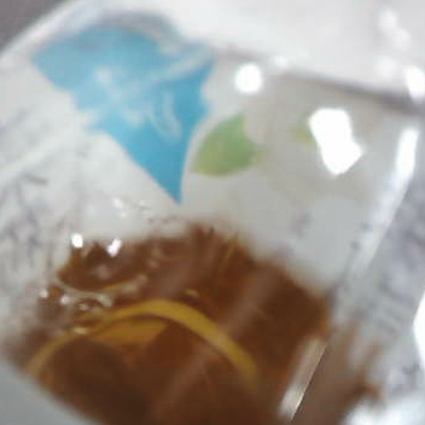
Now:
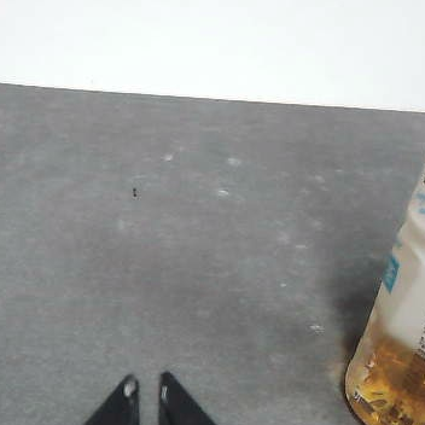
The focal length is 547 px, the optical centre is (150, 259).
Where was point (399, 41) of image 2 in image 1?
out of view
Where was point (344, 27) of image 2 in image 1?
out of view
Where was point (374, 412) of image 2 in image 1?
out of view
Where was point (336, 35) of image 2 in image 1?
out of view
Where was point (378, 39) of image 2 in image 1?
out of view
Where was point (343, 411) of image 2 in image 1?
out of view
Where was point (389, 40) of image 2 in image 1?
out of view
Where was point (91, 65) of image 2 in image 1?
out of view
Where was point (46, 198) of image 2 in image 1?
out of view
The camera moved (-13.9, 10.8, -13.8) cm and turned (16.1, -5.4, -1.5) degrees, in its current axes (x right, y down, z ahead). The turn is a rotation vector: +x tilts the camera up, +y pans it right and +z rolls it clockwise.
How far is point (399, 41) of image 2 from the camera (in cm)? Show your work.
In image 1: out of view, so can't triangulate
Depth by eye ≈ 66.6 cm
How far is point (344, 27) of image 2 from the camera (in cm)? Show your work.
In image 1: out of view, so can't triangulate
Depth by eye ≈ 65.8 cm
